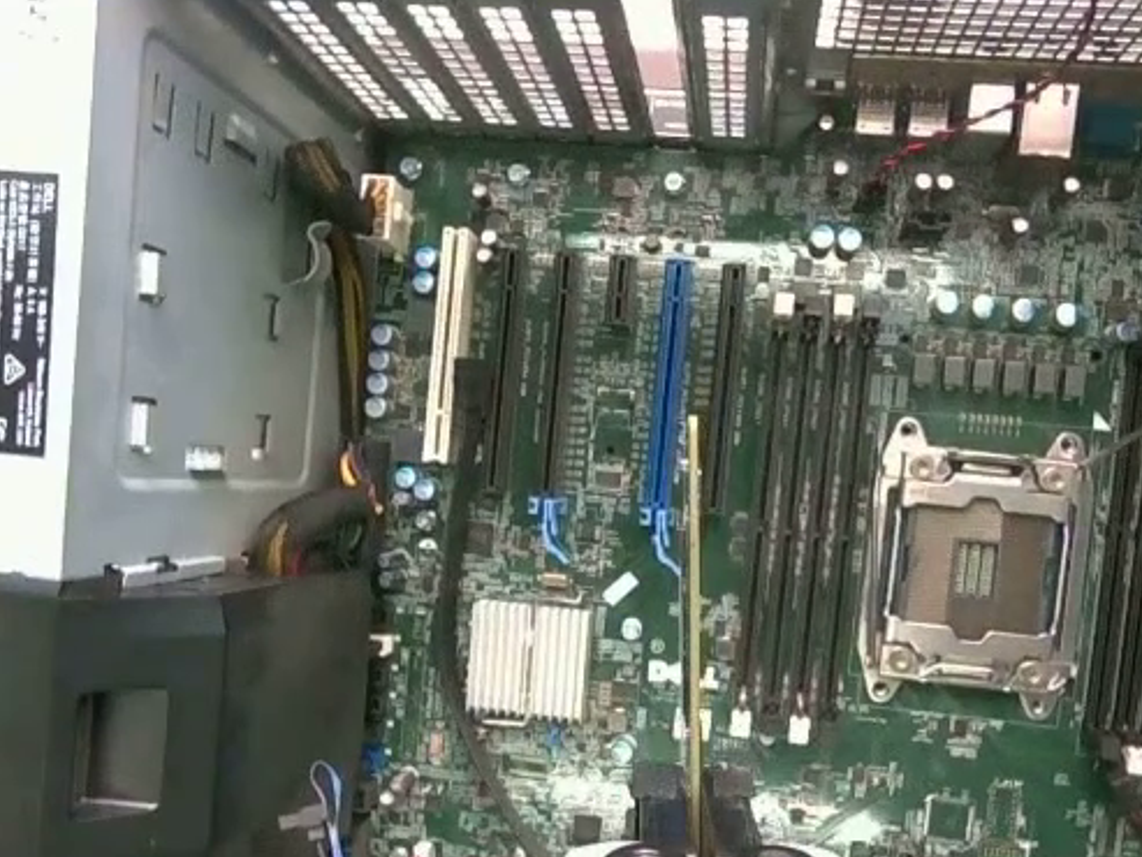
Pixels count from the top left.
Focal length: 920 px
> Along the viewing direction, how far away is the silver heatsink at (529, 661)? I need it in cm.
33.9 cm
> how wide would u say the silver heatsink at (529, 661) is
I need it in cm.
4.5 cm
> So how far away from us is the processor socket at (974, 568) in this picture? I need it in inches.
12.8 in
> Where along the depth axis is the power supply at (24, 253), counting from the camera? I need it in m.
0.207 m
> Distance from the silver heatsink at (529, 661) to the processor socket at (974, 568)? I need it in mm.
165 mm
